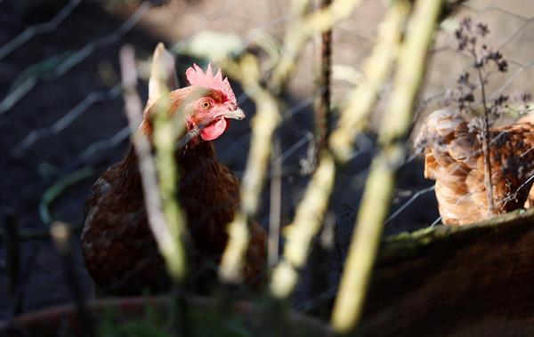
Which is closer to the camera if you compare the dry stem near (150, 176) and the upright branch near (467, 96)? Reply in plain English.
The nearer one is the dry stem.
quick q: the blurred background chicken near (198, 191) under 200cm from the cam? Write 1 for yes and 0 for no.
1
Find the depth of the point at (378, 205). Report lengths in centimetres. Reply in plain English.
Maybe 74.9cm.
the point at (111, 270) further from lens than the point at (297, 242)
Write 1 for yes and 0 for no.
1
